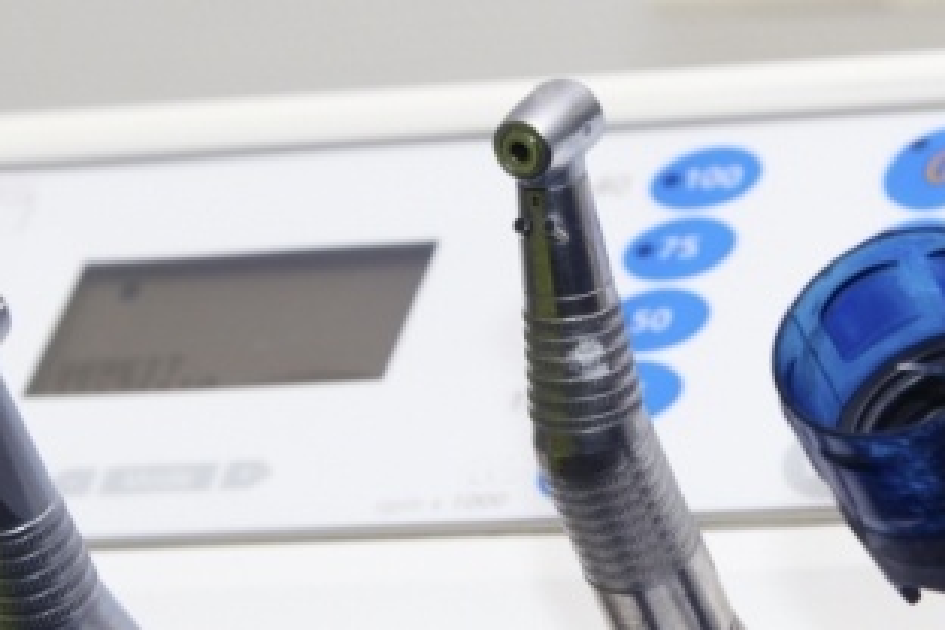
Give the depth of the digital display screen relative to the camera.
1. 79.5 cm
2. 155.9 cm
1
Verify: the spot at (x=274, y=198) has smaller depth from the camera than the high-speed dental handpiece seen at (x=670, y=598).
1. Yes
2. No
2
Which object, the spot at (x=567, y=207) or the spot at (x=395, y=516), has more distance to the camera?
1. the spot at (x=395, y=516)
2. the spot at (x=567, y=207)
1
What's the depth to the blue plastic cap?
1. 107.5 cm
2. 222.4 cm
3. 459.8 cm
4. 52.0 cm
4
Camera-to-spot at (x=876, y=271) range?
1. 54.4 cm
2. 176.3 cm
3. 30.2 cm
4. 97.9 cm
1
